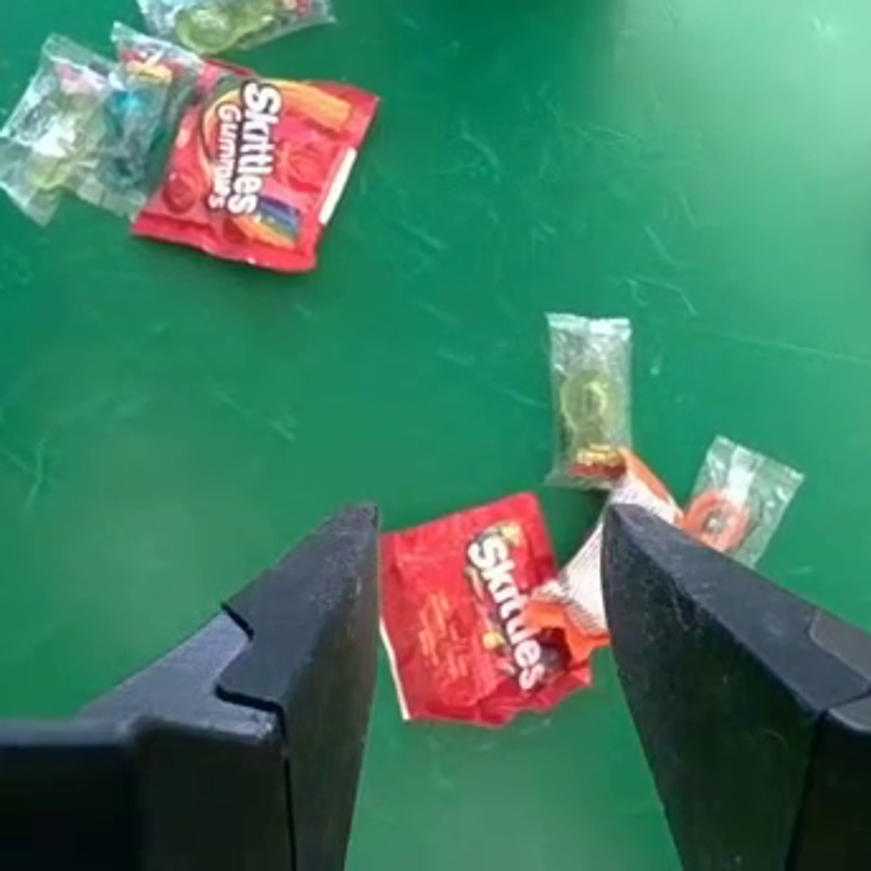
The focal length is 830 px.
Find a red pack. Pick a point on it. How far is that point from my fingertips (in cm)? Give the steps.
Where the fingertips would meet: at (515, 549), depth ≈ 10.9 cm
Red pack: at (479, 667), depth ≈ 30.8 cm
Ahead = object depth - fingertip depth = 30.8 - 10.9 = 19.9 cm
Right of the fingertips ≈ 0.6 cm
Down from the fingertips ≈ 7.8 cm
Distance = sqrt(ahead^2 + right^2 + down^2) = sqrt(19.9^2 + 0.6^2 + 7.8^2) = 21.4 cm
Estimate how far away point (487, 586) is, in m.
0.315
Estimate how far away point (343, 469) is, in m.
0.327
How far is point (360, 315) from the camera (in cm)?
34.2
